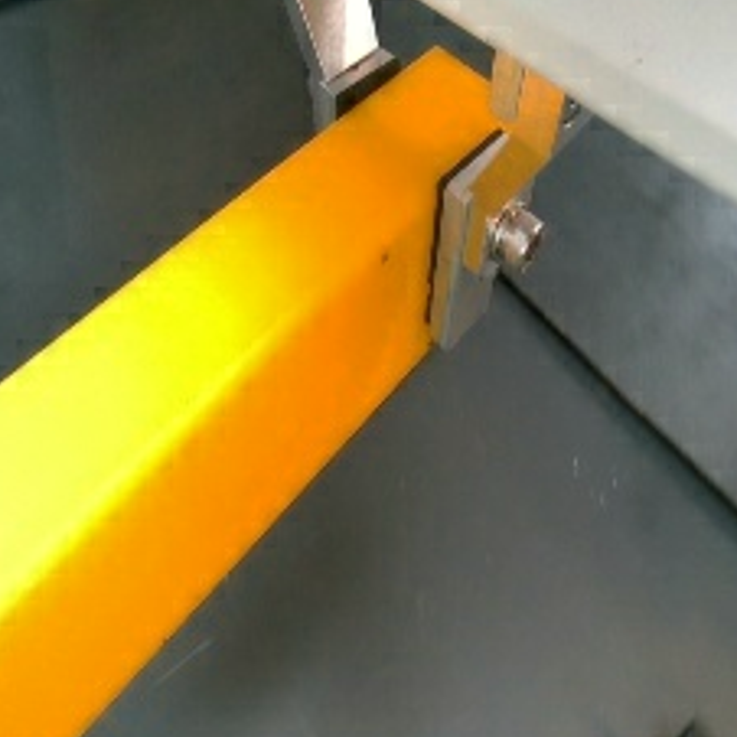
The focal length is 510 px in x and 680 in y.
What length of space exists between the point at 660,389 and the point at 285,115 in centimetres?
26.7

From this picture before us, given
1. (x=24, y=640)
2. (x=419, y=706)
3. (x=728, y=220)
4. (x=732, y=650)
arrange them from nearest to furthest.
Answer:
(x=24, y=640)
(x=419, y=706)
(x=732, y=650)
(x=728, y=220)

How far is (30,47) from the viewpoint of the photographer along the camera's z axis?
0.21 m

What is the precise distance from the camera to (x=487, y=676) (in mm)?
265

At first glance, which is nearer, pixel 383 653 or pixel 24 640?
pixel 24 640

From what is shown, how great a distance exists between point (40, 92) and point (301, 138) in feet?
0.40

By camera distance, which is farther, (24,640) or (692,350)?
(692,350)

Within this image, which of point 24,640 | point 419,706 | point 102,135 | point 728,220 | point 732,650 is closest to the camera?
point 24,640

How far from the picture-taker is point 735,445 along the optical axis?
1.015 ft

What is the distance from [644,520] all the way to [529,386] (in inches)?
3.65

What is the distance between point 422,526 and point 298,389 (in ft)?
0.66

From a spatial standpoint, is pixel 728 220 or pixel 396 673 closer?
pixel 396 673

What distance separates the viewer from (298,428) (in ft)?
0.40

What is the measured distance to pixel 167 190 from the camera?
24.9cm

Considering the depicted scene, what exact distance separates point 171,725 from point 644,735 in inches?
9.33

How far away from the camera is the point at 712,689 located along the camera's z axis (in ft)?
0.88

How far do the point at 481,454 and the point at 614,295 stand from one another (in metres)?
0.12

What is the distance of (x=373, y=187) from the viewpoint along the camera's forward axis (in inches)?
4.79

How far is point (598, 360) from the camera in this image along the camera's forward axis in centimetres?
34.8

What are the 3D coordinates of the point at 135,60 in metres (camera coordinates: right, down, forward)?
(-0.108, -0.107, 0.236)

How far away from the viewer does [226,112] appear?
0.852 feet

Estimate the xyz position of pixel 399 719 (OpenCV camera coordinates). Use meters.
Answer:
(0.015, 0.132, 0.254)

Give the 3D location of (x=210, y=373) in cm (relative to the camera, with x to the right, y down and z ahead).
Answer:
(-3.1, 0.1, 10.0)
